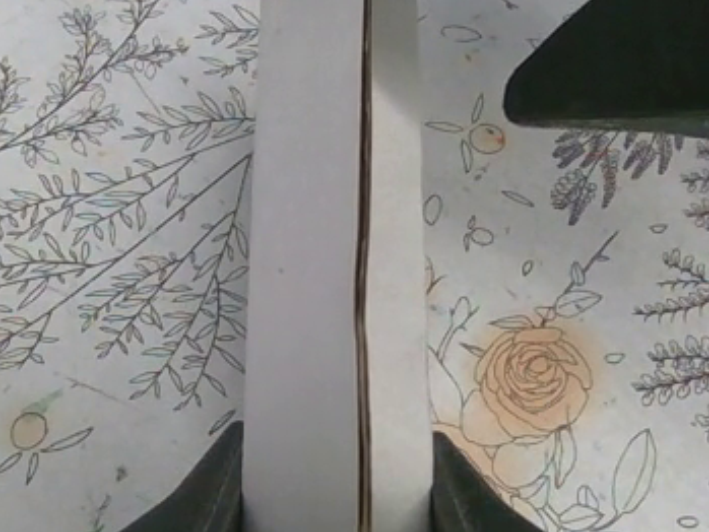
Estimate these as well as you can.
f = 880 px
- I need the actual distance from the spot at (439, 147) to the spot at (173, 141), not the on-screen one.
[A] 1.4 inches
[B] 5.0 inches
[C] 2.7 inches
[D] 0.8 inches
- [C]
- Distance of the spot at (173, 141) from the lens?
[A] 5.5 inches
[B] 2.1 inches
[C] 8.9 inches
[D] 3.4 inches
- [C]
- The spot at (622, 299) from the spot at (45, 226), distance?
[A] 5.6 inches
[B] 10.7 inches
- [A]
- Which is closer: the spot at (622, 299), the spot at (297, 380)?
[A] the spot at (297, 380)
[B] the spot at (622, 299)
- [A]
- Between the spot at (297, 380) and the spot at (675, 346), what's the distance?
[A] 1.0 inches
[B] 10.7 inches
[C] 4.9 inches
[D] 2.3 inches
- [C]
